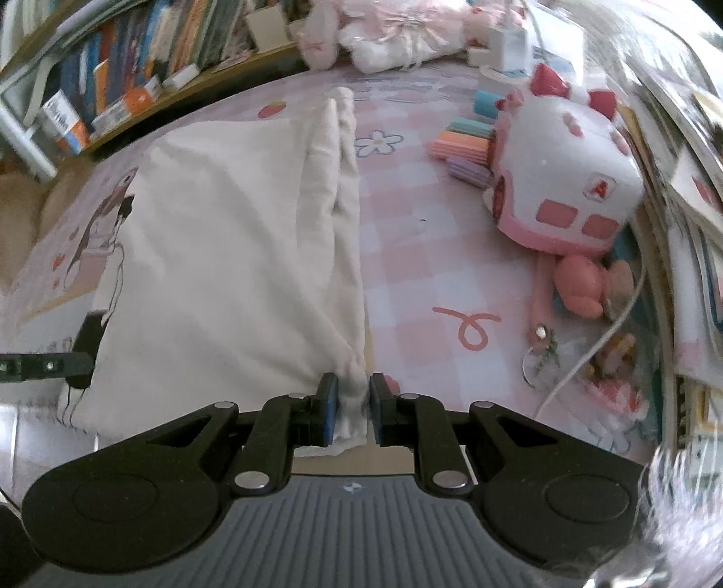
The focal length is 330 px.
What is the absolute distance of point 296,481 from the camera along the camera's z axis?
57 millimetres

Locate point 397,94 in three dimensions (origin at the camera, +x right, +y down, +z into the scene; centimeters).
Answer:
(5.2, -22.3, 30.5)

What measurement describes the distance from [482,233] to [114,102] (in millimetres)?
648

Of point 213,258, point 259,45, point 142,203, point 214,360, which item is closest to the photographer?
point 214,360

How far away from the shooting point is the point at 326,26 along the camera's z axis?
311 mm

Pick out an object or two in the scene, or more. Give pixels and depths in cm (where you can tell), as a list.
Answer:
- white cable (589, 355)
- bookshelf (113, 76): 39.8 cm

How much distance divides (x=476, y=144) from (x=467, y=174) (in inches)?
1.30

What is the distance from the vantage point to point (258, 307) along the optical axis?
172 mm

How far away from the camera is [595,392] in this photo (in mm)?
133

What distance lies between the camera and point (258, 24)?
1.156 ft

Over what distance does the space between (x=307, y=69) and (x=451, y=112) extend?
29.2 centimetres

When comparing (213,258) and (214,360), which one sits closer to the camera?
(214,360)

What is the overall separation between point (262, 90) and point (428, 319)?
408 millimetres

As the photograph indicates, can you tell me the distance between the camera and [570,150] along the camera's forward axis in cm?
11.8

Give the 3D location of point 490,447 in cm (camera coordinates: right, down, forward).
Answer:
(3.1, 3.1, 6.6)

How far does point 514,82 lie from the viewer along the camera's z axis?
0.23 m

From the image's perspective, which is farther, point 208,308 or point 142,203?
point 142,203

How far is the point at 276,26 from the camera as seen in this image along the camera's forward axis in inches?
14.11
